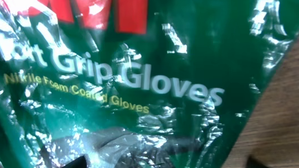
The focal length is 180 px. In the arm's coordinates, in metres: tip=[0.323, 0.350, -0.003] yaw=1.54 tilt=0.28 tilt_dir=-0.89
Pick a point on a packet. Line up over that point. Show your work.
Packet: at (129, 82)
Spot straight below the gripper: (165, 165)
Gap right in the image ≈ -0.013 m
Gap up in the image ≈ 0.050 m
Image right, in the arm's axes = (cos(yaw), sin(yaw)) = (cos(1.54), sin(1.54)) = (0.031, 1.000)
Image up, in the arm's axes = (-sin(yaw), cos(yaw)) = (-1.000, 0.031)
Move = gap right × image right + gap up × image up = -0.013 × (0.031, 1.000) + 0.050 × (-1.000, 0.031) = (-0.050, -0.011) m
Target = tip + move = (0.323, 0.350) + (-0.050, -0.011) = (0.273, 0.339) m
Distance to move = √((-0.050)² + (-0.011)²) = 0.051 m
Lined up before the move (within 0.02 m)? 0.051 ≥ 0.02, so no
